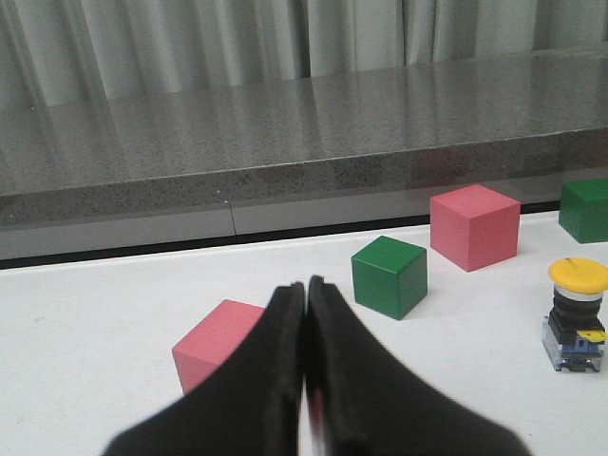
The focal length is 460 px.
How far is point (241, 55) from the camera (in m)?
1.090
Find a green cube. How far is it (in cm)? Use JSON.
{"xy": [389, 266], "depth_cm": 39.4}
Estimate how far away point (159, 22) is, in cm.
103.5
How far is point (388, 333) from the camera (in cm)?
39.3
